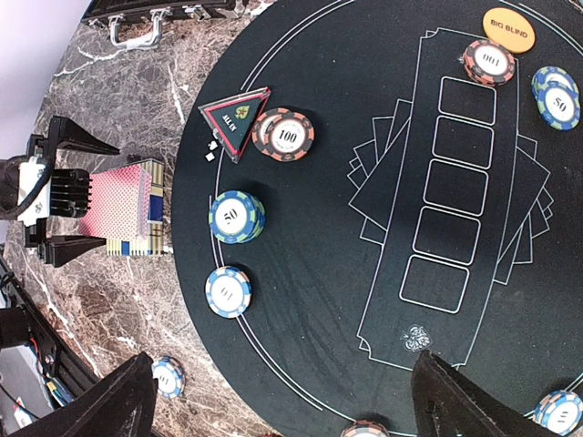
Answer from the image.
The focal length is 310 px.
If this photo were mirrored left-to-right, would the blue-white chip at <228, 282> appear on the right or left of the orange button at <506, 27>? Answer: right
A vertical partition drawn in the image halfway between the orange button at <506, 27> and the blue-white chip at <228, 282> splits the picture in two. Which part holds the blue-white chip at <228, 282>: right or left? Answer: left
